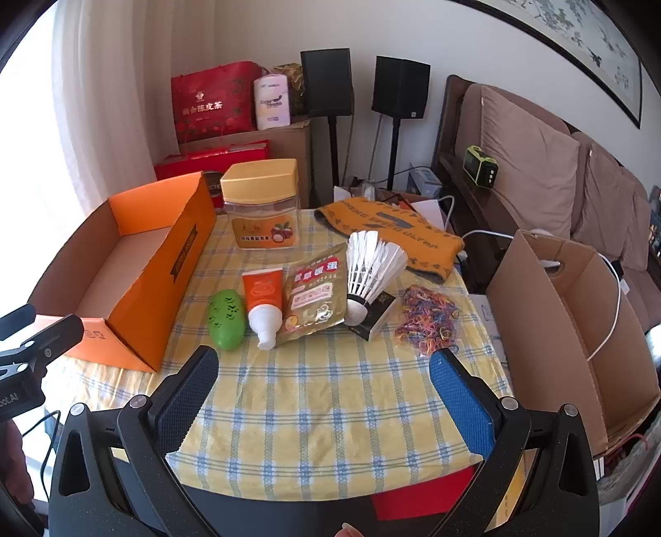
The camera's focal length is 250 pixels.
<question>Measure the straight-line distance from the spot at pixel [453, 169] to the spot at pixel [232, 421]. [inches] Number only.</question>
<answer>33.7</answer>
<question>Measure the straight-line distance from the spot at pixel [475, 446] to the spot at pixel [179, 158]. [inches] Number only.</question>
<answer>30.3</answer>
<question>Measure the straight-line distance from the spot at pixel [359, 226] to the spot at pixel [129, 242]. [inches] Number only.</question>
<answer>17.1</answer>
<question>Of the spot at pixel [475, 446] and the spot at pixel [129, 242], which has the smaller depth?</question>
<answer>spot at pixel [475, 446]</answer>
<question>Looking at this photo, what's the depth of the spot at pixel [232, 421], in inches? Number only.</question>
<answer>7.4</answer>
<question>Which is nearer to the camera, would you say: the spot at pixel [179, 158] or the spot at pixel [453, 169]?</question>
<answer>spot at pixel [179, 158]</answer>
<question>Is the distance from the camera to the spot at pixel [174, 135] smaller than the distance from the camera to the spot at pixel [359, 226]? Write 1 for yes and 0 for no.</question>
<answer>0</answer>
